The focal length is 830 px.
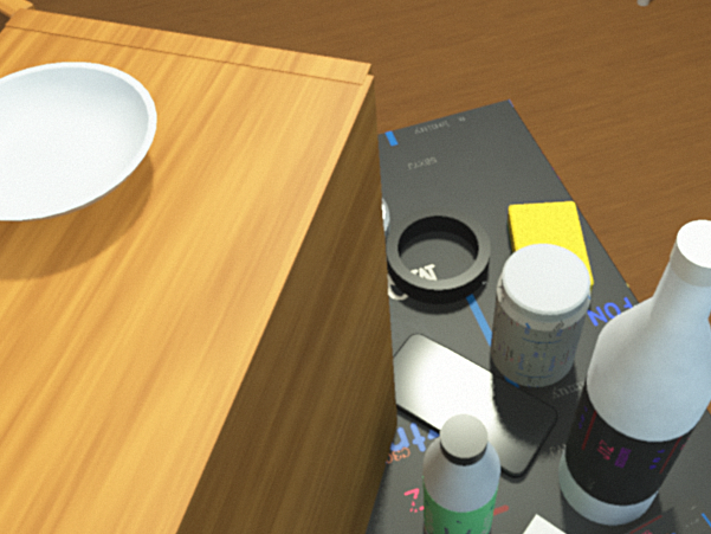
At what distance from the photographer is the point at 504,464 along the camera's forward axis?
656 mm

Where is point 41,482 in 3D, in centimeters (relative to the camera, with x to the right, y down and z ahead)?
(-10.4, 7.2, 28.5)

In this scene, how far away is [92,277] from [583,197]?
139.9 cm

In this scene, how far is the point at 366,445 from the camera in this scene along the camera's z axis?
22.46 inches

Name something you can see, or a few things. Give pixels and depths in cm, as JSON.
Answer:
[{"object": "bottle", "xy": [460, 486], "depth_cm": 53.0}]

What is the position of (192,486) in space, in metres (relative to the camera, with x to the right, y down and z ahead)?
(-0.054, 0.073, 0.280)

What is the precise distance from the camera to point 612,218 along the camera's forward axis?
1.576 meters

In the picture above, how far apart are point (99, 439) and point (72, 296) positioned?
65 millimetres

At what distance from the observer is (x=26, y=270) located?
1.114 feet

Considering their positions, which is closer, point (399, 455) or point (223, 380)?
point (223, 380)

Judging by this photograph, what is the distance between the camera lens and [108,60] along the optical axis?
16.33 inches

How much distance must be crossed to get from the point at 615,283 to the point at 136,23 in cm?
160.2

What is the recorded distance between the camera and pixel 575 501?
629 mm

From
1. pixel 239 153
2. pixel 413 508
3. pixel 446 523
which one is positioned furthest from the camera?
pixel 413 508

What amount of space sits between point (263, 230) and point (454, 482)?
0.857 ft

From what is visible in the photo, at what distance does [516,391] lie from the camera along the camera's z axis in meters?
0.694

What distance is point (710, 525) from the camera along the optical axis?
59.6cm
